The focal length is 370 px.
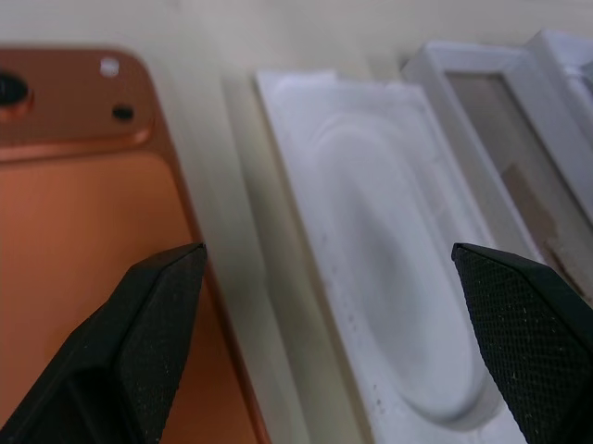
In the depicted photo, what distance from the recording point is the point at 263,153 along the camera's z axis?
0.505 ft

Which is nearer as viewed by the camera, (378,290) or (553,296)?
(553,296)

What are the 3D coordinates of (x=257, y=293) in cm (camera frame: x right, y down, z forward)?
(-1.4, 2.5, 12.7)

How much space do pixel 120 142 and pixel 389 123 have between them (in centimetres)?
12.1

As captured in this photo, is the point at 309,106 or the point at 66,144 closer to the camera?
the point at 66,144

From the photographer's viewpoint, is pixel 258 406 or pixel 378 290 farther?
pixel 378 290

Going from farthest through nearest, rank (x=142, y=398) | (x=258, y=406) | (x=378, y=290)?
(x=378, y=290), (x=258, y=406), (x=142, y=398)

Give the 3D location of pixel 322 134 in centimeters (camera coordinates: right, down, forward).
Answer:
(1.2, -4.0, 16.4)

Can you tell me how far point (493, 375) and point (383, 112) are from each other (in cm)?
13.2

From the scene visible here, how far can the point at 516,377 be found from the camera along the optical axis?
74 mm

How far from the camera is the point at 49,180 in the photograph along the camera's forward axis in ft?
0.364

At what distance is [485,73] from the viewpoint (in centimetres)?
23.9

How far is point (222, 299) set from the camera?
11.6cm

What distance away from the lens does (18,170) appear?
109 mm

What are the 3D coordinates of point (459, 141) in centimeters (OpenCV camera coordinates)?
(8.5, -4.3, 19.1)

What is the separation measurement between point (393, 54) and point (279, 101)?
0.316 ft

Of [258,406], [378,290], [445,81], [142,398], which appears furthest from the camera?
[445,81]

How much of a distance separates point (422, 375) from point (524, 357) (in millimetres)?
66

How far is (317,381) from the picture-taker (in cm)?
12.1

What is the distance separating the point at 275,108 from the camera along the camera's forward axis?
159mm

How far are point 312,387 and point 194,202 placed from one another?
0.251ft

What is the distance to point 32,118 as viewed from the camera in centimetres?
11.2
